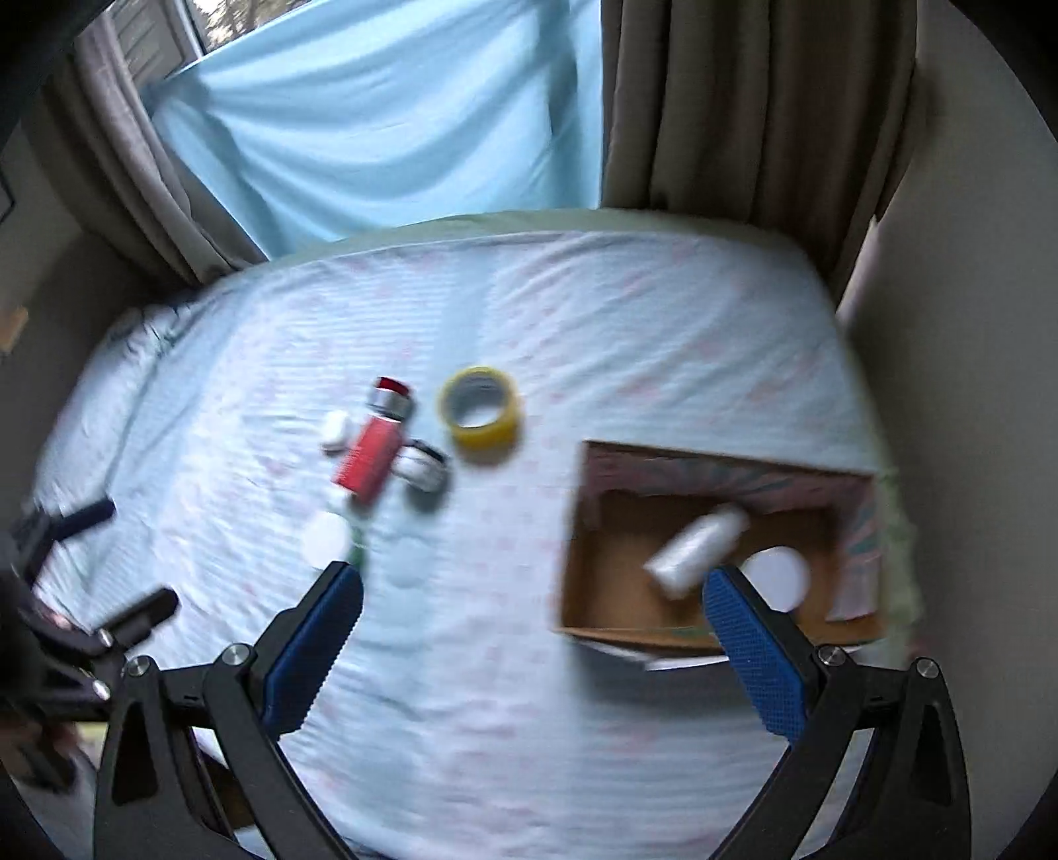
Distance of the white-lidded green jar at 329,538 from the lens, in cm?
41.9
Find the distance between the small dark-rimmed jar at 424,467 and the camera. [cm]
45.0
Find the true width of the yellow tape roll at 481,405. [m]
0.096
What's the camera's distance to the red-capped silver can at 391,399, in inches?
19.7
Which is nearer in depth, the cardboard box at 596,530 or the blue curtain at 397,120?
cardboard box
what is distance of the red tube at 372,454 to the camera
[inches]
18.7
